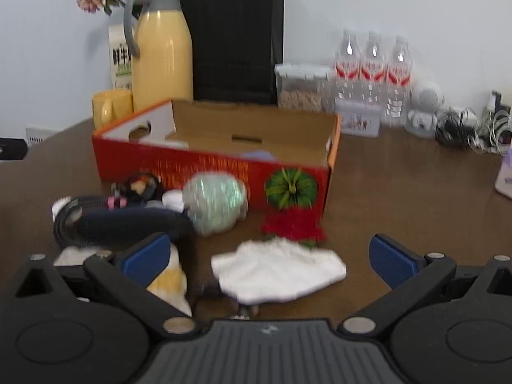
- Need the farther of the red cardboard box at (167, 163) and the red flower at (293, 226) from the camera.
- The red cardboard box.
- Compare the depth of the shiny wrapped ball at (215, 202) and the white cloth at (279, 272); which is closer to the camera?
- The white cloth.
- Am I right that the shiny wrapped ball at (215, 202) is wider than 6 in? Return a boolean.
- False
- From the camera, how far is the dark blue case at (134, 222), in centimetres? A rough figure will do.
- Roughly 19 cm.
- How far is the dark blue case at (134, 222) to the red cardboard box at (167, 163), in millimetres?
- Roughly 184 mm.
